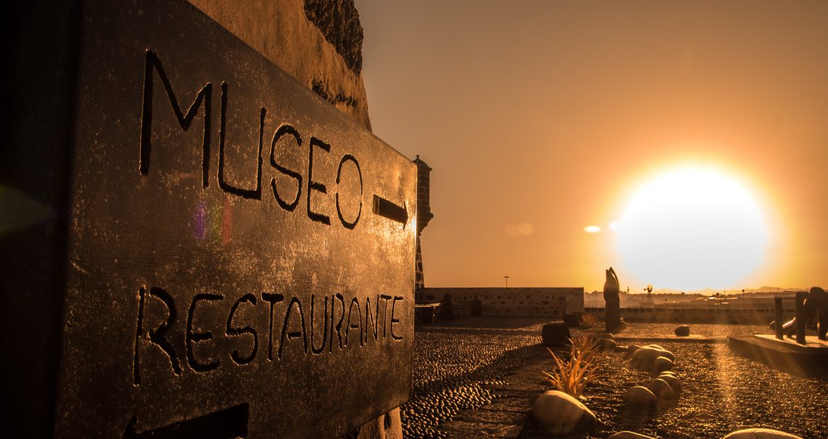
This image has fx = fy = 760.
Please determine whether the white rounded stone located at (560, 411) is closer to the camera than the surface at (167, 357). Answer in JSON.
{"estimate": false}
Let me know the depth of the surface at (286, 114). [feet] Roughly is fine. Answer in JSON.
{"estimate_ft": 10}
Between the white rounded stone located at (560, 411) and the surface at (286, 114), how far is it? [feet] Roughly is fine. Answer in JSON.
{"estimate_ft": 10}
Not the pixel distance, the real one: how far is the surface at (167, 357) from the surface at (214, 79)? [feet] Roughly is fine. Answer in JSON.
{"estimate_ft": 3}
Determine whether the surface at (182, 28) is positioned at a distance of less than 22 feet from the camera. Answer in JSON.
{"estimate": true}
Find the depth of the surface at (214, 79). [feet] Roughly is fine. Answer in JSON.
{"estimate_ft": 9}
